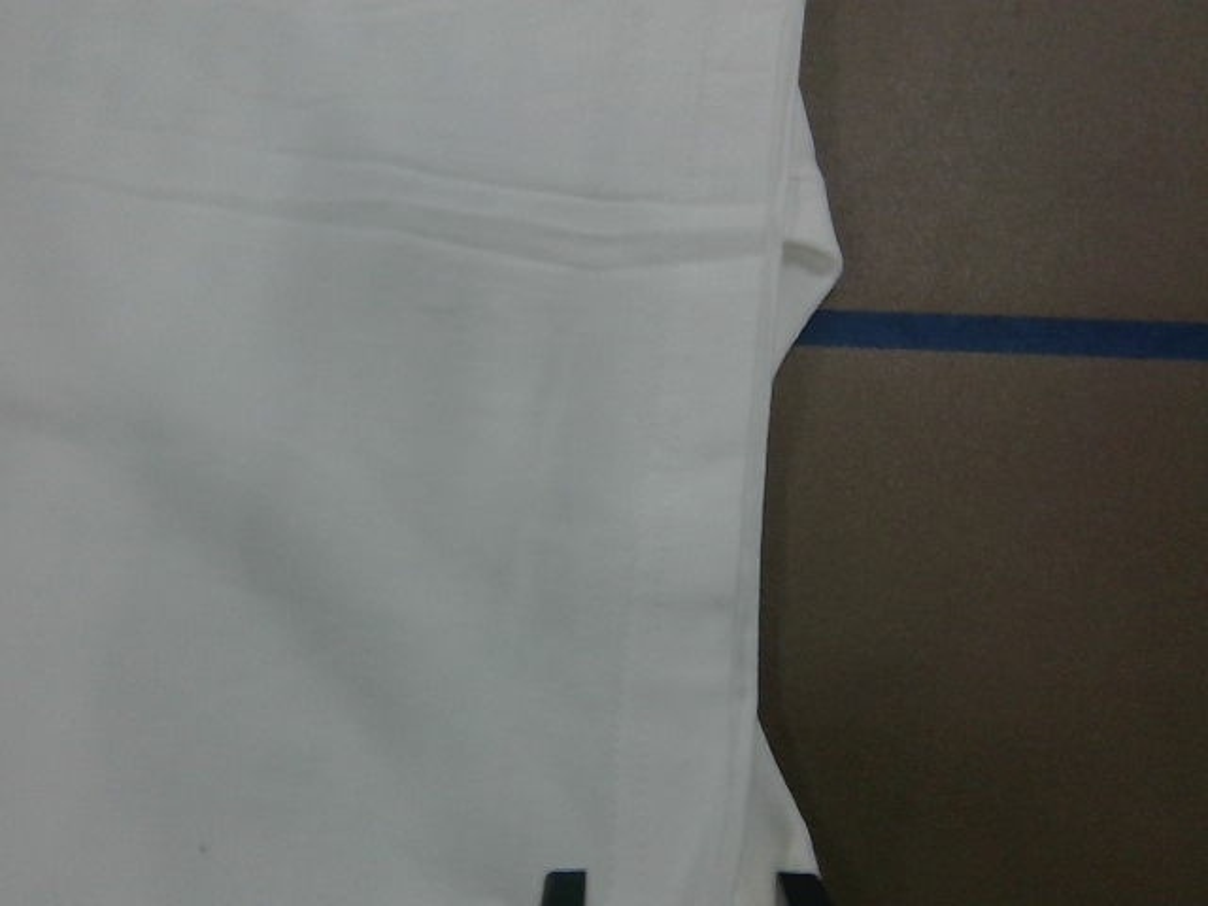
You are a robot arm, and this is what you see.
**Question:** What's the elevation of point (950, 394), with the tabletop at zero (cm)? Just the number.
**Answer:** 0.0

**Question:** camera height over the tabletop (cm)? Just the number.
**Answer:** 20.1

